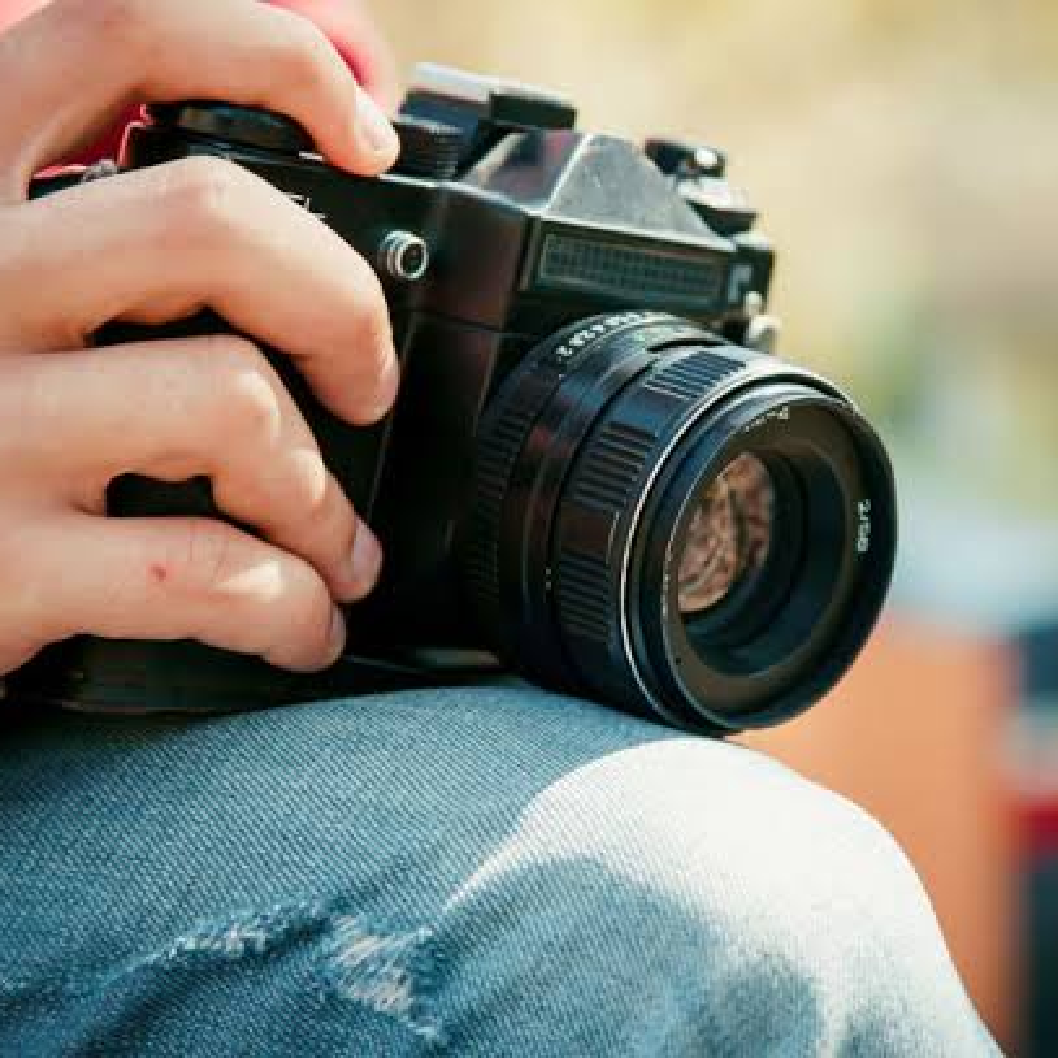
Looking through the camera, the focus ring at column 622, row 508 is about 60.7 cm away.
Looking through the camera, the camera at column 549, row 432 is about 62.7 cm away.
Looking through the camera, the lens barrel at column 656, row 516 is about 60.7 cm away.
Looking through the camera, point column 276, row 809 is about 54.6 cm away.
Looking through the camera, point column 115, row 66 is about 57.9 cm away.
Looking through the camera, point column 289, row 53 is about 58.5 cm away.
